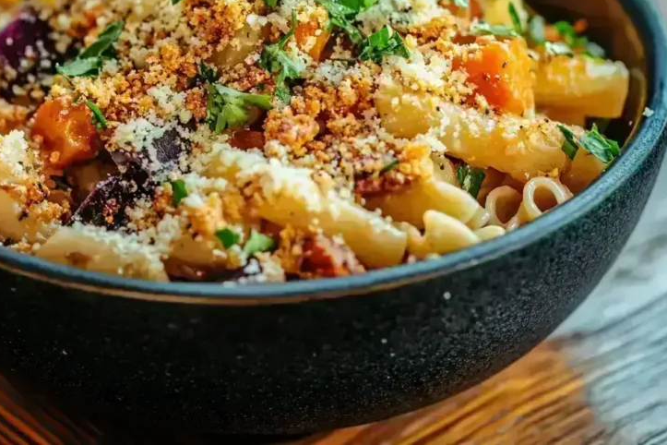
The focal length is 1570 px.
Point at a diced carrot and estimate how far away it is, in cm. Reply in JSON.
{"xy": [502, 75], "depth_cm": 30.9}
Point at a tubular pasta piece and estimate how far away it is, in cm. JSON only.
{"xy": [476, 133], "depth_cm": 30.2}
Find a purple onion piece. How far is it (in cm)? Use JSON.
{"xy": [130, 180], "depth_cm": 30.0}
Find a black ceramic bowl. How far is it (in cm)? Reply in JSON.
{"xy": [292, 319], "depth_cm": 26.2}
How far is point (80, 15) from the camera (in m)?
0.333
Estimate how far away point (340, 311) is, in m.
0.263
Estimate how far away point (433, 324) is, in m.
0.270
